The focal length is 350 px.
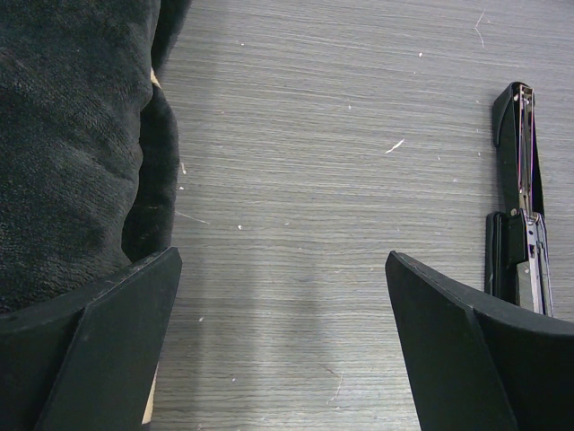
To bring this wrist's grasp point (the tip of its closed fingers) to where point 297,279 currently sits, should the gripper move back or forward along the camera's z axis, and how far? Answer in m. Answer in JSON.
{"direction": "forward", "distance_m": 0.113}

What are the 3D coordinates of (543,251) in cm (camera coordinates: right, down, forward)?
(19.7, 2.7, 26.7)

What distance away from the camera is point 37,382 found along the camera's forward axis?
0.065m

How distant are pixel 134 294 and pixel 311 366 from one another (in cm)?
17.0

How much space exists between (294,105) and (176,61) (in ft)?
0.379

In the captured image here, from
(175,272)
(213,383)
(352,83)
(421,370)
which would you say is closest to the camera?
(421,370)

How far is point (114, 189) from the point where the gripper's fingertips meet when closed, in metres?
0.089

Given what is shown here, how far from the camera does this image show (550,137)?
1.145 ft

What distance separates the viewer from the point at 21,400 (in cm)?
6.4

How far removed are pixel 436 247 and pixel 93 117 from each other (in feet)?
0.842

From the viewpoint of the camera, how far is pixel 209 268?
257 mm

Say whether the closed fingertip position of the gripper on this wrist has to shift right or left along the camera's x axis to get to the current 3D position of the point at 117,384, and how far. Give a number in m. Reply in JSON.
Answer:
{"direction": "left", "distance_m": 0.044}

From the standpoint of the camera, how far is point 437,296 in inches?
3.90

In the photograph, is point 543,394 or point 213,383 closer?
point 543,394

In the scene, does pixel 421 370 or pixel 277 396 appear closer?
pixel 421 370

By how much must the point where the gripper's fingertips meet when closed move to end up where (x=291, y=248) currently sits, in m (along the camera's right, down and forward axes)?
(0.006, 0.007, 0.121)

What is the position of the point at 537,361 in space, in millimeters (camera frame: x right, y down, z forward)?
(44, 25, 60)

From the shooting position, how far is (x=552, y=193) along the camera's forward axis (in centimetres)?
32.4

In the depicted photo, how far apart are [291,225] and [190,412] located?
5.71 inches

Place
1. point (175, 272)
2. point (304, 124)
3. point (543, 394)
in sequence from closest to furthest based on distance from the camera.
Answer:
1. point (543, 394)
2. point (175, 272)
3. point (304, 124)

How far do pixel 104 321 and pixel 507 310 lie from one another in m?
0.100

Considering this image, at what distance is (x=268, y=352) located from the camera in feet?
0.791

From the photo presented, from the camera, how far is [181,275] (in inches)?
9.92

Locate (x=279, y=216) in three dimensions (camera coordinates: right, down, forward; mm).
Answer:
(-6, 0, 279)

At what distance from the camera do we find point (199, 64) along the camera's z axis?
0.322 metres

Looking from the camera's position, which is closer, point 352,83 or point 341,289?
point 341,289

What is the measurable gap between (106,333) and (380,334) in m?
0.210
